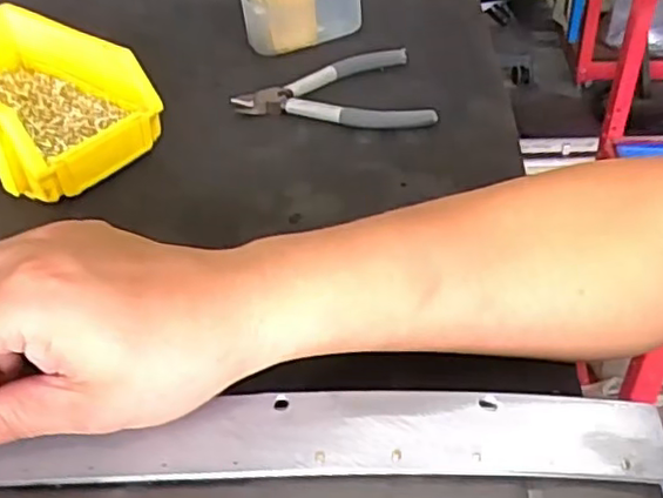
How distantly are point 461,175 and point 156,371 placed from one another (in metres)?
0.257

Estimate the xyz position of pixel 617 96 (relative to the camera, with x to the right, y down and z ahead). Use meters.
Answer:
(0.399, -0.212, 1.020)

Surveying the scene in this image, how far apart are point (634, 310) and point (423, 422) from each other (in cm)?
11.6

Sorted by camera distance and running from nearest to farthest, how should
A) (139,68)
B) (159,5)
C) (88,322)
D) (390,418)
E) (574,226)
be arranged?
1. (88,322)
2. (390,418)
3. (574,226)
4. (139,68)
5. (159,5)

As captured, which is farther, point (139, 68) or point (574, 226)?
point (139, 68)

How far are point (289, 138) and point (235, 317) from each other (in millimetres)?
252

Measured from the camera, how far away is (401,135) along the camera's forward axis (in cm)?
50.6

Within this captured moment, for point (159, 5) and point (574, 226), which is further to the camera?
point (159, 5)

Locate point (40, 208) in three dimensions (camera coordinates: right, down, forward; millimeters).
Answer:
(-182, -25, 457)

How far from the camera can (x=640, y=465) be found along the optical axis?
28.5 centimetres

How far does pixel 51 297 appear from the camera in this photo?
254 millimetres

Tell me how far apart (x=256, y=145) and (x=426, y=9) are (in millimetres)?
260

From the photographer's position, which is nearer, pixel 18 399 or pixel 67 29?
pixel 18 399

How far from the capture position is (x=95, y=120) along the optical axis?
491mm

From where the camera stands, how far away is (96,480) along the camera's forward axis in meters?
0.281

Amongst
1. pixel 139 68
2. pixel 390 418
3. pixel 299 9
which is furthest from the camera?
pixel 299 9

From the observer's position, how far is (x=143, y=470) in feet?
0.923

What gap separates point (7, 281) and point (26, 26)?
0.337 meters

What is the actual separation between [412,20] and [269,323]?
1.421 feet

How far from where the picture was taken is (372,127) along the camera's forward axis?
0.513m

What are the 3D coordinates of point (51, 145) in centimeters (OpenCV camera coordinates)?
(-18.2, -6.7, 47.2)

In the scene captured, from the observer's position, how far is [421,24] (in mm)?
643

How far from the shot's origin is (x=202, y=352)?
0.277 m
